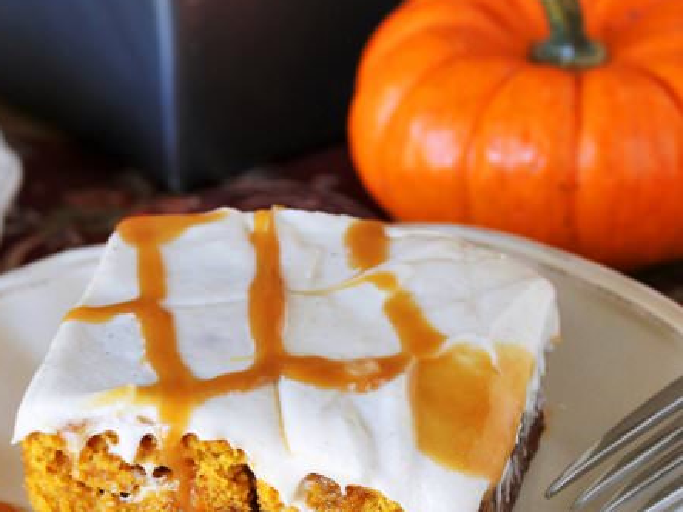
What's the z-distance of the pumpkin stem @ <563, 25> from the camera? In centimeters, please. 45.8
